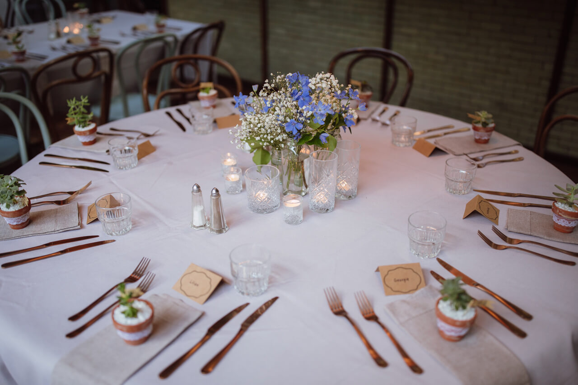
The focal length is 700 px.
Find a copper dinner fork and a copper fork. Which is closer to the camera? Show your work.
Copper dinner fork: at (374, 318), depth ≈ 110.7 cm
Copper fork: at (524, 249), depth ≈ 126.1 cm
Compare the depths: 110.7 < 126.1
Closer to the camera: copper dinner fork
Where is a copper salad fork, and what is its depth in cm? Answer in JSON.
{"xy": [99, 315], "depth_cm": 112.0}
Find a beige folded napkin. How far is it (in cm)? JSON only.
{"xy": [118, 352], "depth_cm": 105.4}
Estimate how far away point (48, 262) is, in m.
1.25
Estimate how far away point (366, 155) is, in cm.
164.7
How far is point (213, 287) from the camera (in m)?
1.16
